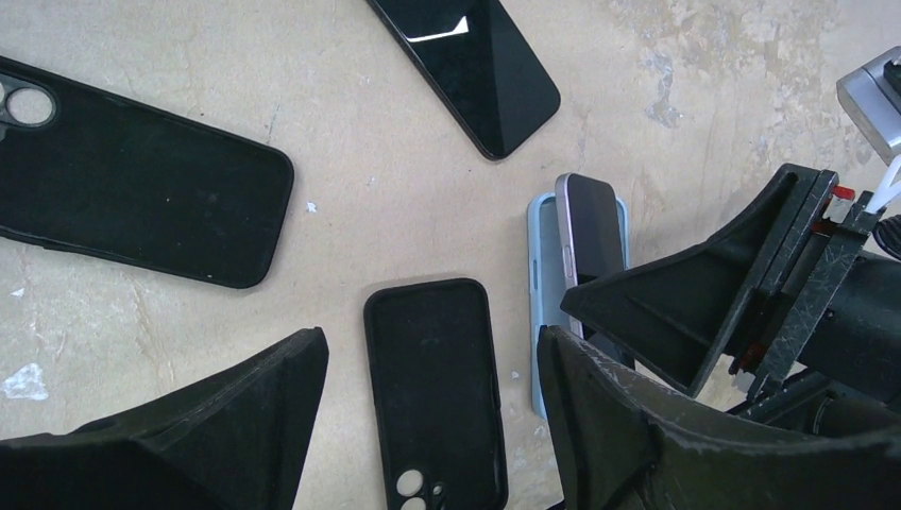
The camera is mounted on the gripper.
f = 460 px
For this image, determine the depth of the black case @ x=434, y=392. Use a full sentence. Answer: From the look of it, the black case @ x=434, y=392 is 27.4 cm from the camera.
